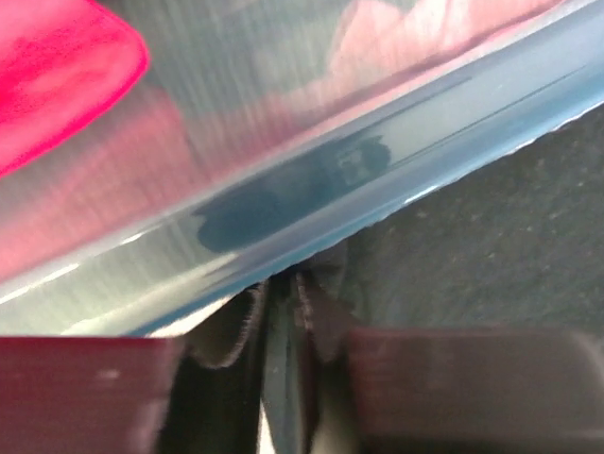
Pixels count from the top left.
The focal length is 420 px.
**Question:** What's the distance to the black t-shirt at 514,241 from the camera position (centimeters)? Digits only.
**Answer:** 18.0

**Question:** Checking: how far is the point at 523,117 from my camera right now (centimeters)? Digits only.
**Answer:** 14.9

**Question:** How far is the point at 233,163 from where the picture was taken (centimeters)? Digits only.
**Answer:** 12.6

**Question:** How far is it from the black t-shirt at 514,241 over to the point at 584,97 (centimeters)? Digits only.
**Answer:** 6.1

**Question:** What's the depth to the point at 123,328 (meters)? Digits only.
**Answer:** 0.130

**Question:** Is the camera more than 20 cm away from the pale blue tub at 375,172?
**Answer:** Nope.

